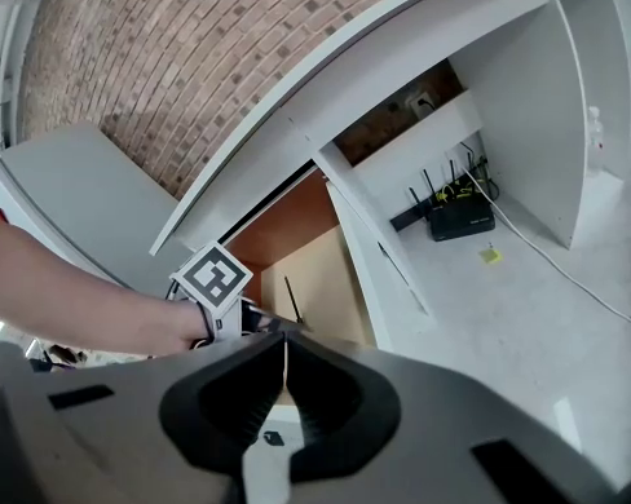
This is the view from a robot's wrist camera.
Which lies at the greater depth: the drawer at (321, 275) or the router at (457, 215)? The router
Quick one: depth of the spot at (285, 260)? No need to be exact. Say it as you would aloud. Forty-four centimetres
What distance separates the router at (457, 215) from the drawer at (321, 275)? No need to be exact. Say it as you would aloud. Seventy-two centimetres
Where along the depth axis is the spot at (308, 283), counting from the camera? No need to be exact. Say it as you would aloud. Thirty-seven centimetres
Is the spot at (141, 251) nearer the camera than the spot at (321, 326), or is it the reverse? The spot at (321, 326)
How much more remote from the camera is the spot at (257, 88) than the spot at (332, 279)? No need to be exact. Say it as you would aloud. Twenty-two centimetres
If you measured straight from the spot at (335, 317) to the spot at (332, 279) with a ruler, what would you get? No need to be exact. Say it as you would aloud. Six centimetres
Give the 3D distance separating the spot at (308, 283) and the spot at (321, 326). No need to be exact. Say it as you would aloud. Nine centimetres
